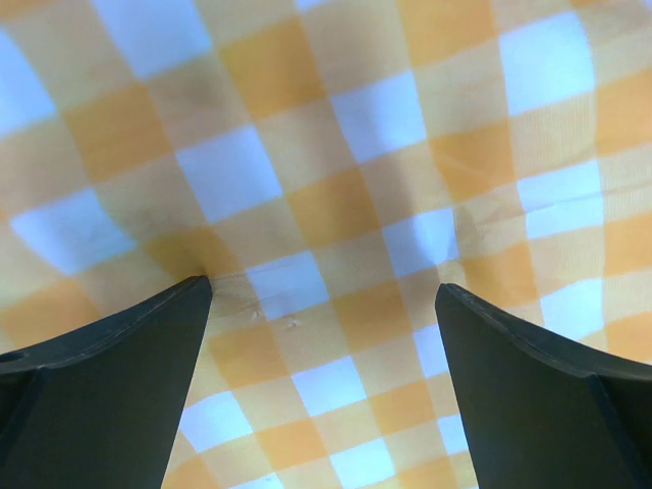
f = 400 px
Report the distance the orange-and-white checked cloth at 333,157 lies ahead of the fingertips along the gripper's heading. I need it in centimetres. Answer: I'd say 2.6 cm.
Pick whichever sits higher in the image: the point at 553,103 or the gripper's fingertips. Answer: In the image, the point at 553,103 appears higher than the gripper's fingertips.
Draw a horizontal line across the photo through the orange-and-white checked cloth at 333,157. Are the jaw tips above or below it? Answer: The jaw tips appear below the orange-and-white checked cloth at 333,157 in the photo.
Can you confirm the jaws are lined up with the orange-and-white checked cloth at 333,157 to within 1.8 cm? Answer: no
